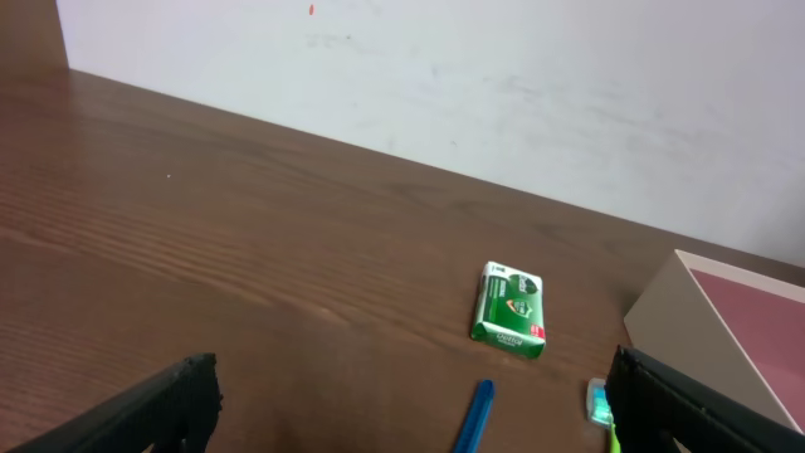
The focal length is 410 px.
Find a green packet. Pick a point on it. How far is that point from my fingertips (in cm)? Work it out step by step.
Where the fingertips would meet: at (401, 372), depth: about 9.5 cm
Green packet: at (507, 325), depth: about 32.8 cm
Ahead = object depth - fingertip depth = 32.8 - 9.5 = 23.3 cm
Right of the fingertips: about 8.3 cm
Down from the fingertips: about 4.5 cm
Straight-line distance = sqrt(ahead^2 + right^2 + down^2) = sqrt(23.3^2 + 8.3^2 + 4.5^2) = 25.1 cm
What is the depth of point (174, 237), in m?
0.360
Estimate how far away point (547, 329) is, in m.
0.376
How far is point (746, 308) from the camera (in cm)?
37.6
